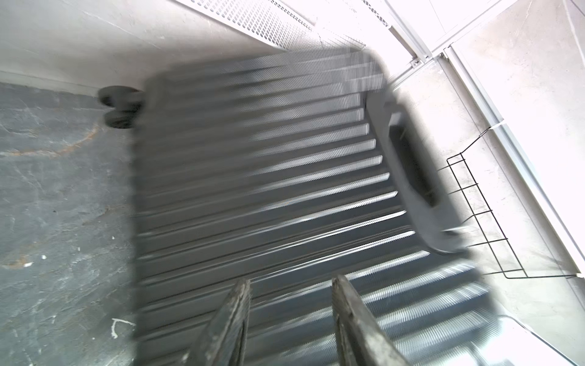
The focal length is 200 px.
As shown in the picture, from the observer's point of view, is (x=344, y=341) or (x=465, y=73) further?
(x=465, y=73)

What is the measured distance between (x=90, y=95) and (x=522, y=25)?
102.6 cm

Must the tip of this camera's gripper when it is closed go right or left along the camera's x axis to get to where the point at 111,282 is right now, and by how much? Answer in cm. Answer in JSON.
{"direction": "left", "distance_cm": 28.4}

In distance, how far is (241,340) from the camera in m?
0.08

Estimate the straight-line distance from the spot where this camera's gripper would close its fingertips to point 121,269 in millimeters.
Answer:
378

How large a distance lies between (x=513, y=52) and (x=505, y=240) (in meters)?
0.48

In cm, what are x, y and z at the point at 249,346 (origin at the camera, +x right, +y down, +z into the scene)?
(-4.8, 18.2, 23.5)

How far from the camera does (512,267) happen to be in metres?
0.58

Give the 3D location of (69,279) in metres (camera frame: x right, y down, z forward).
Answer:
(-0.322, 0.138, 0.295)

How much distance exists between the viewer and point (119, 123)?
40.9 centimetres

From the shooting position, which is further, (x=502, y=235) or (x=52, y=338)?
(x=502, y=235)

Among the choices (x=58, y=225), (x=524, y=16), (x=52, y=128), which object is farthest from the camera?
(x=524, y=16)

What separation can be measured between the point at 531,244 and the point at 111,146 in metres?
1.03

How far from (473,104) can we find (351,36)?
1.372ft

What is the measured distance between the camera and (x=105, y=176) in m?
0.37

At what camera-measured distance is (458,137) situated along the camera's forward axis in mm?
638

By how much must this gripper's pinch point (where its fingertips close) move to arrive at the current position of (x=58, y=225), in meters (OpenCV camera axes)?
(-0.353, 0.018, 0.213)

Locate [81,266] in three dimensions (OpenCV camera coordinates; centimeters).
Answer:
(-31.7, 12.6, 30.8)

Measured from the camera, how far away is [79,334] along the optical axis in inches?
11.10

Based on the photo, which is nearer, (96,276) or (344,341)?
(344,341)

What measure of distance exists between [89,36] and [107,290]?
0.38 meters

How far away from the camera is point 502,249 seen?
0.59 meters

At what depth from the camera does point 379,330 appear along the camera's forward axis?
0.07m

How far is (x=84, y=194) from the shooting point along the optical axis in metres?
0.34

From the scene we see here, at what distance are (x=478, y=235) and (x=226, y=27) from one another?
85.5 centimetres

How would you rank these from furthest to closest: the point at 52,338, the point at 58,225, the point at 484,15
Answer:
the point at 484,15 > the point at 58,225 > the point at 52,338

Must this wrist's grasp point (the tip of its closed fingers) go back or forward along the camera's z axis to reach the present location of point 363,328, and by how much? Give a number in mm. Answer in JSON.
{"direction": "back", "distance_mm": 29}
